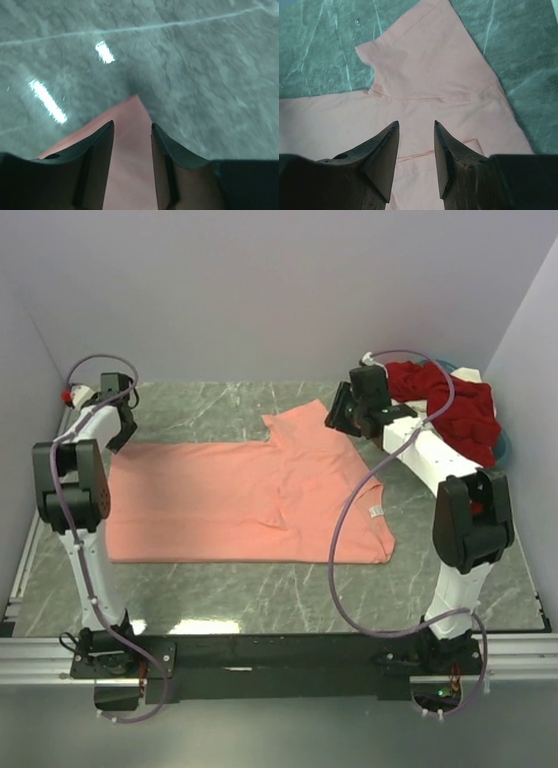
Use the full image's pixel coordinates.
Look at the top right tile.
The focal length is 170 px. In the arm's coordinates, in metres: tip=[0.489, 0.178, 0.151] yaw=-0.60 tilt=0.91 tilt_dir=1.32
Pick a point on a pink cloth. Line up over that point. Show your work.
Pink cloth: at (427, 65)
Spot straight below the gripper: (453, 112)
Error right in the picture ≈ -0.043 m
Error up in the picture ≈ 0.075 m
Picture right, in the arm's axes = (cos(yaw), sin(yaw)) = (cos(-0.60), sin(-0.60)) = (0.825, -0.565)
Picture up, in the arm's axes = (-sin(yaw), cos(yaw)) = (0.565, 0.825)
Move = error right × picture right + error up × picture up = -0.043 × (0.825, -0.565) + 0.075 × (0.565, 0.825) = (0.007, 0.086) m
New position = tip + move = (0.489, 0.178) + (0.007, 0.086) = (0.496, 0.264) m
Distance to move = √(0.007² + 0.086²) = 0.086 m
Lined up to begin with (within 0.02 m)? 0.086 ≥ 0.02, so no
